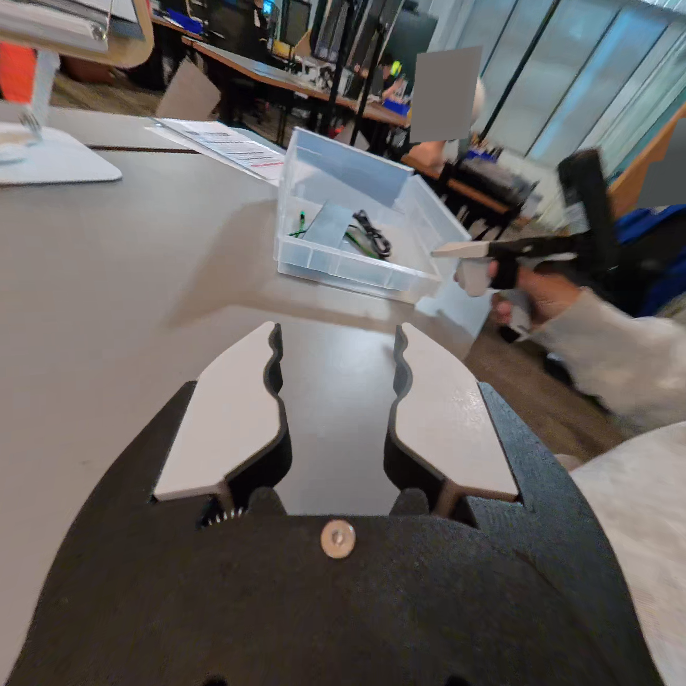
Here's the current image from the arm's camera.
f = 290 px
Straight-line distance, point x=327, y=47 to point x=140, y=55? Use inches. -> Approx. 34.6 inches.
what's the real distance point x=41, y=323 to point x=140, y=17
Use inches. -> Approx. 14.3 inches.
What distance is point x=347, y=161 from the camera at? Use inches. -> Approx. 19.5 inches.
